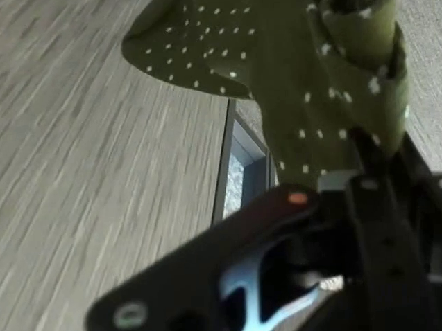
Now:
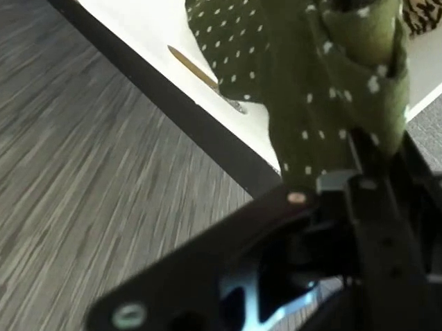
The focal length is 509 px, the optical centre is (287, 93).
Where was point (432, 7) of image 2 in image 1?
out of view
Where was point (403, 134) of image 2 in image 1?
on the gripper
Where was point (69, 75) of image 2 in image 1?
out of view
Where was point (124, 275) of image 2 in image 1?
[59, 63]
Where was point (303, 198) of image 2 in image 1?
on the gripper
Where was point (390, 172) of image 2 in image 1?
on the gripper
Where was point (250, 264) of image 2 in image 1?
on the gripper
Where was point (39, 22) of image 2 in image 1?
out of view
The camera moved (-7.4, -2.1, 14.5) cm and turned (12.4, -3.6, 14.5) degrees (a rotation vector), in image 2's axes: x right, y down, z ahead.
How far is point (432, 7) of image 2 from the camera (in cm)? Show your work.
Match in image 1: out of view, so can't triangulate
Depth ≈ 51.8 cm
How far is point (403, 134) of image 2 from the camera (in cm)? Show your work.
Match in image 1: it moves with the camera, so can't triangulate
Depth ≈ 15.6 cm
